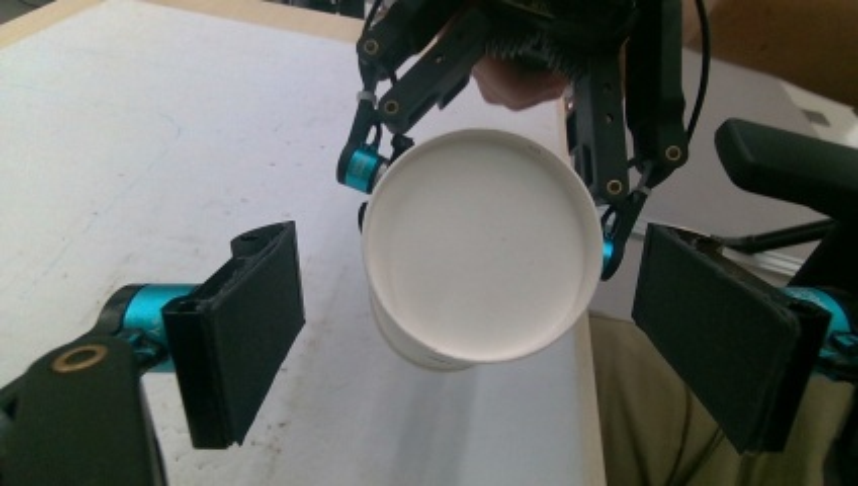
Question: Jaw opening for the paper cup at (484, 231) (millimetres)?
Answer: Around 63 millimetres, I'd say.

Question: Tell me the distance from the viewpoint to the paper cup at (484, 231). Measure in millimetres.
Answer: I'd estimate 117 millimetres.

